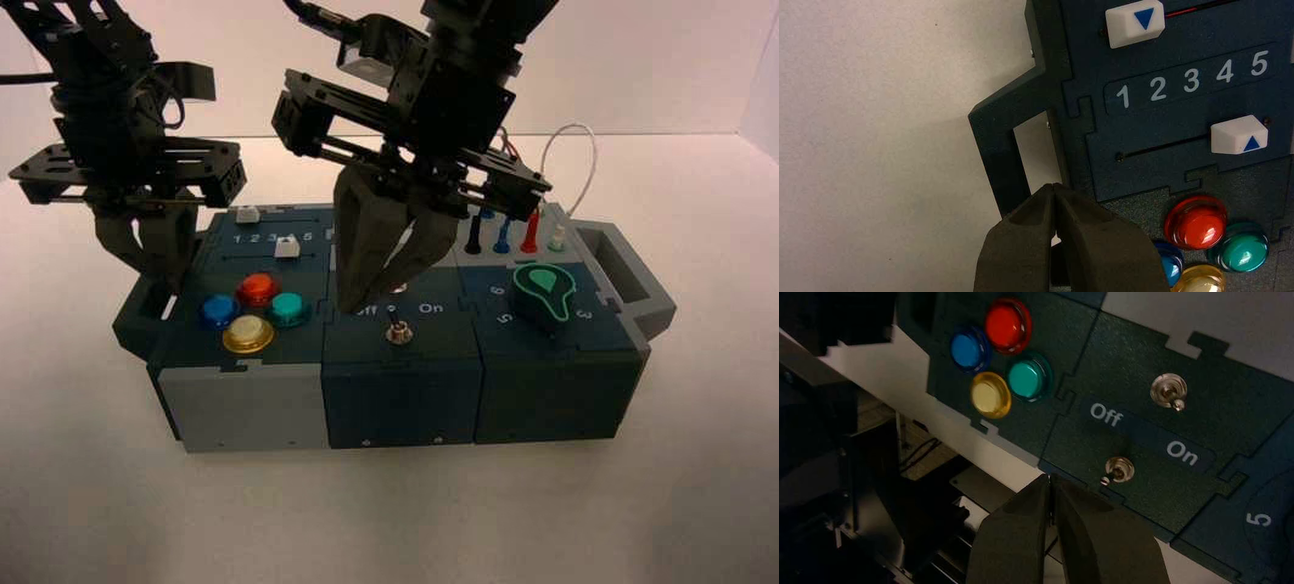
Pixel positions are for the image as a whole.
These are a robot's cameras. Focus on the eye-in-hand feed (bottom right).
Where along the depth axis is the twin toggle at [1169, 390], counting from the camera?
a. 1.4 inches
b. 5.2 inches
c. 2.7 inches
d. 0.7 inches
b. 5.2 inches

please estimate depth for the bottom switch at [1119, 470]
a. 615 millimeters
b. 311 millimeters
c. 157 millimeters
c. 157 millimeters

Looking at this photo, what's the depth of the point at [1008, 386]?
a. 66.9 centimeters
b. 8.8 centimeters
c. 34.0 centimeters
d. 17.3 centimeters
d. 17.3 centimeters

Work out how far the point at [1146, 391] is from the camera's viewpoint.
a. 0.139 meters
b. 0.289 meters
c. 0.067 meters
a. 0.139 meters

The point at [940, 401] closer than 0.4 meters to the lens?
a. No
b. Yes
b. Yes

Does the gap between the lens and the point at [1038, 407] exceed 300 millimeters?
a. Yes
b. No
b. No

